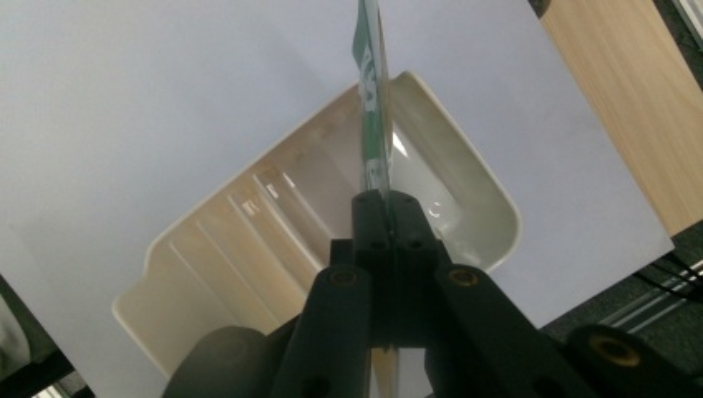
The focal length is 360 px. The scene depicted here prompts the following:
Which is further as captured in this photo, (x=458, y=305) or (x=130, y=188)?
(x=130, y=188)

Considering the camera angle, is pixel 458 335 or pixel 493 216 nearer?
pixel 458 335

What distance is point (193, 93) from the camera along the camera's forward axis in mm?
294

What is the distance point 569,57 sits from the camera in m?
0.30

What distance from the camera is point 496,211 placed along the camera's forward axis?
23.5cm

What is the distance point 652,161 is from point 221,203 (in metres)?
0.36

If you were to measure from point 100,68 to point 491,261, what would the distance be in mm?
335

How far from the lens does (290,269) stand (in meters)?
0.30

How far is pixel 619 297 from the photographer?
3.337ft

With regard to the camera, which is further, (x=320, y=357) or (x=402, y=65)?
(x=402, y=65)

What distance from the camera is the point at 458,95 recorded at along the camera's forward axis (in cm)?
28.8

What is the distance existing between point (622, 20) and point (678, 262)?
103.0 cm

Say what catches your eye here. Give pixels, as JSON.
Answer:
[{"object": "tray", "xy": [451, 158]}, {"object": "thin packet", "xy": [372, 100]}]

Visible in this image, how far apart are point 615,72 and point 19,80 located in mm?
499

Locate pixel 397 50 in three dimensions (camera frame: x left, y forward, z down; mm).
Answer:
(-37, 285, -117)

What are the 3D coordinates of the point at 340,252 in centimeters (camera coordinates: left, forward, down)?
(0.3, 9.5, 1.4)

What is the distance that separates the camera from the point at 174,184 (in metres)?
0.30

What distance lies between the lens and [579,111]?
0.29 meters
